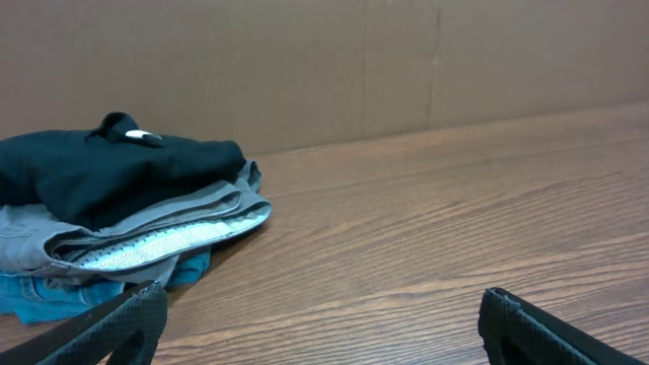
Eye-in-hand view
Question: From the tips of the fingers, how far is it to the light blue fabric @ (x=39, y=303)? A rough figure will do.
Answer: The fingertips are 33 cm from the light blue fabric @ (x=39, y=303).

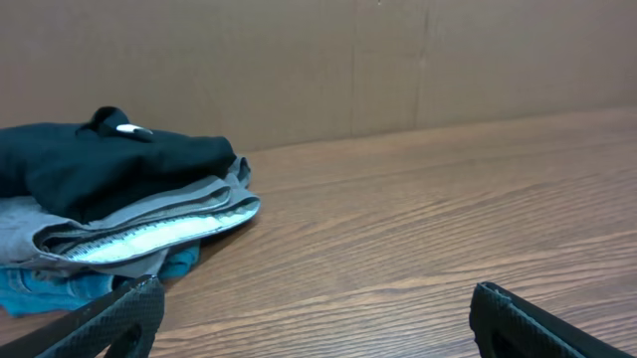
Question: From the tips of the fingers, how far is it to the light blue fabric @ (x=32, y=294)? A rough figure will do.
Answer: The fingertips are 33 cm from the light blue fabric @ (x=32, y=294).

